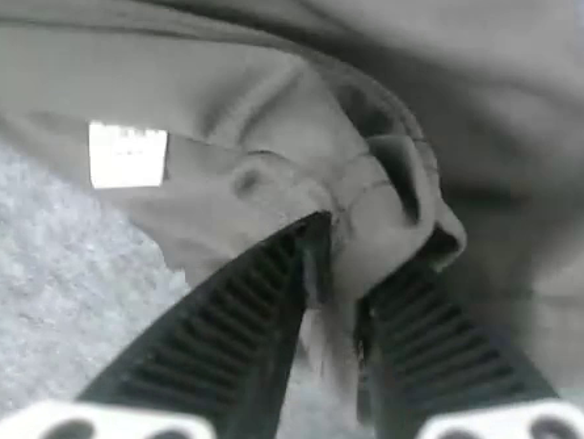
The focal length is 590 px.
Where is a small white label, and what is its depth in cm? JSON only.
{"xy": [129, 155], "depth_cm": 15.4}
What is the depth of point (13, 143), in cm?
16.5
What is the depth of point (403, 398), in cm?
8.4
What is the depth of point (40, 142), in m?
0.157
